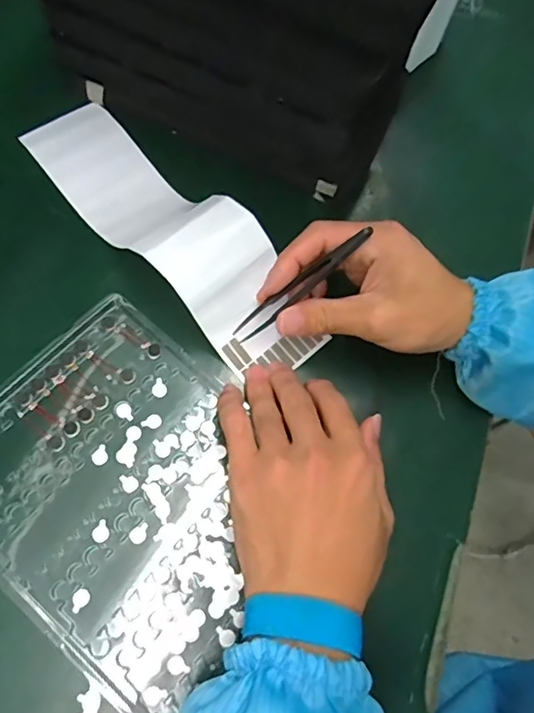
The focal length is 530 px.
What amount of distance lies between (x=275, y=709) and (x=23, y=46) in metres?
0.514

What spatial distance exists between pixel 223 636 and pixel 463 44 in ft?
1.791

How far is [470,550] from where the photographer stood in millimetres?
1101

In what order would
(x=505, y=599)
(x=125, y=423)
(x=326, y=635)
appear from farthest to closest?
(x=505, y=599), (x=125, y=423), (x=326, y=635)

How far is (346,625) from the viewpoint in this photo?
9.64 inches

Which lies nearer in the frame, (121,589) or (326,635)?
(326,635)

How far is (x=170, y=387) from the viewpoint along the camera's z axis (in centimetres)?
34.8

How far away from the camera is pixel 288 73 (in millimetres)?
324

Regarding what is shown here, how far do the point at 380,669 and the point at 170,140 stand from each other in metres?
0.386

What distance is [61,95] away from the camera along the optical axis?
43.4 centimetres

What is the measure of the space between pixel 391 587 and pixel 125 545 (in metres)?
0.161

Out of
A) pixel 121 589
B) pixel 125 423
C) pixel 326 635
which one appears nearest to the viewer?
pixel 326 635

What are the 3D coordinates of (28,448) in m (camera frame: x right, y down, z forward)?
(-0.145, 0.056, 0.324)

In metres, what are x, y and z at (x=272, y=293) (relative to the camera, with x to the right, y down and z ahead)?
(0.003, -0.039, 0.331)

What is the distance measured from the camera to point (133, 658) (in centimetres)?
28.7

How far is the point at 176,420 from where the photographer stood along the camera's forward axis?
1.113 ft

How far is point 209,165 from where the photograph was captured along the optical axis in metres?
0.404

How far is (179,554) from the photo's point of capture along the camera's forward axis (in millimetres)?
310

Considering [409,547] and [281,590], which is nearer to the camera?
[281,590]

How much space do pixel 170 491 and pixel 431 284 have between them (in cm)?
20.0

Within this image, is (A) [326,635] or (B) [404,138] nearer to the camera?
(A) [326,635]

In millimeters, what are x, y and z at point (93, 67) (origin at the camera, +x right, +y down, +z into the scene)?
(-133, -220, 404)

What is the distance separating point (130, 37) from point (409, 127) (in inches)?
10.71
